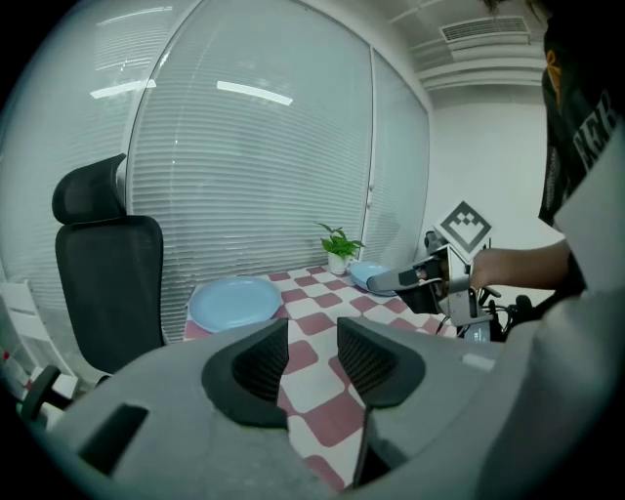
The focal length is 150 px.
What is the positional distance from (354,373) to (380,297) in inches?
18.21

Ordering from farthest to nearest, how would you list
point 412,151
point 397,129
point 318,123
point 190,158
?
point 412,151, point 397,129, point 318,123, point 190,158

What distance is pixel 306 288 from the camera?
1.695ft

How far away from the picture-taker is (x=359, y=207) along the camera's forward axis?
83.8 cm

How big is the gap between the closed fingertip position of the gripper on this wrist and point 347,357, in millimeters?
37

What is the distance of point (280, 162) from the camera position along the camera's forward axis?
0.535m

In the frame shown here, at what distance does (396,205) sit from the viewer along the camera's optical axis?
1054 mm

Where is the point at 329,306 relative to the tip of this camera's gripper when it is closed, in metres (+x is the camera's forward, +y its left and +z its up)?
(0.315, -0.043, -0.125)

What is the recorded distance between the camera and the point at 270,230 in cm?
59.1

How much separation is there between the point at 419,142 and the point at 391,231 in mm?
1030

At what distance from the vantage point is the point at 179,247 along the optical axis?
1.366ft

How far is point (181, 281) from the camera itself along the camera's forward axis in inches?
17.33

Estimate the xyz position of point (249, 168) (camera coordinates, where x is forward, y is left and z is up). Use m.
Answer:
(0.480, 0.232, 0.290)

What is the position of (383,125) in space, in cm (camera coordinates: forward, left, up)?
(77.1, -47.8, 82.5)

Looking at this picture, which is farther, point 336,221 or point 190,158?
point 336,221

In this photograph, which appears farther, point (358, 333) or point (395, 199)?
point (395, 199)

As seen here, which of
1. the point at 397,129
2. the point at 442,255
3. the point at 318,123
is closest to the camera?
the point at 442,255

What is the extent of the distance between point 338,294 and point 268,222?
1.269 ft

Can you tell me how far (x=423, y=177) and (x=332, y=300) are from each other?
1633 mm

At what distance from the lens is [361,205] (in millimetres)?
843

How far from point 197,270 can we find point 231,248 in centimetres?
15.6

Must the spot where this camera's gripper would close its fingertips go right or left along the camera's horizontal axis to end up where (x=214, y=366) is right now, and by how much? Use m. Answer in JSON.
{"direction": "left", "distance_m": 0.042}

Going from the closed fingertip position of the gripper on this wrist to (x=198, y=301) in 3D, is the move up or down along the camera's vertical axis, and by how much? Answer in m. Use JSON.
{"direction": "down", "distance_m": 0.095}

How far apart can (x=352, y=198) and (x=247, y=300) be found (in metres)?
0.709

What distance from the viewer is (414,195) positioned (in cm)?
120.3

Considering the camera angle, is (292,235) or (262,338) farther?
(292,235)

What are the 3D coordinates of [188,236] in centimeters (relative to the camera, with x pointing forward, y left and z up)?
(42.8, 43.4, 3.7)
